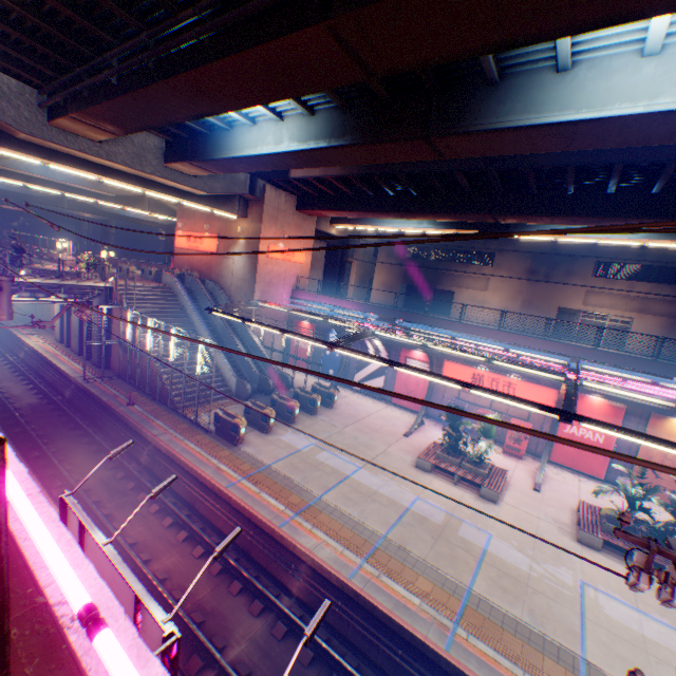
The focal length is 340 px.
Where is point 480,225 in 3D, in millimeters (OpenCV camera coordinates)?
(10843, -8586, 25797)

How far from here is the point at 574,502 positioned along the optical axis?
1636 cm

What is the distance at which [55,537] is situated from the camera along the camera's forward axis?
303 centimetres

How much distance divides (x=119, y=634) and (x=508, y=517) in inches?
630

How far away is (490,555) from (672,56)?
49.6 feet

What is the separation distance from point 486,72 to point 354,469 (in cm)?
1573

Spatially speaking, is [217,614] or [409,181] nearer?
[217,614]

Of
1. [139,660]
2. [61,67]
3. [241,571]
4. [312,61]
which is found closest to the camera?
[139,660]

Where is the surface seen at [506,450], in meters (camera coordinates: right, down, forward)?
(10.16, 6.79, 20.39)

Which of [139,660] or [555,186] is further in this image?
[555,186]

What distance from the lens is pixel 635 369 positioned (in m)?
17.6

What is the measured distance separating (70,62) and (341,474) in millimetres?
19804

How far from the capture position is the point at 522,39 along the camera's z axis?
6.48m

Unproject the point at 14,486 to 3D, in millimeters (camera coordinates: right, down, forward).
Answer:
(-2684, 1231, 2803)

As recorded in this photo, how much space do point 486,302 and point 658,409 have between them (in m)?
24.9

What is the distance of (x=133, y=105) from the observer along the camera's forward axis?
12250 millimetres

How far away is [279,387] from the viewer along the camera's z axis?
25.9 metres

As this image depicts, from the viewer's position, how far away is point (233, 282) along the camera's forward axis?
29.0m

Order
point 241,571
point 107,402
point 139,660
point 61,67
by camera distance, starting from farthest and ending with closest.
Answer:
point 107,402
point 61,67
point 241,571
point 139,660

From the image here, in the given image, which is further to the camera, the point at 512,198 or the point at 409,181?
the point at 409,181

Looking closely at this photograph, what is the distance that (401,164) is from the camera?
19.8m

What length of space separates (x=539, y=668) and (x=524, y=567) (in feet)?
11.5

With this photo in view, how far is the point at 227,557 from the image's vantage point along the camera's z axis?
37.7ft
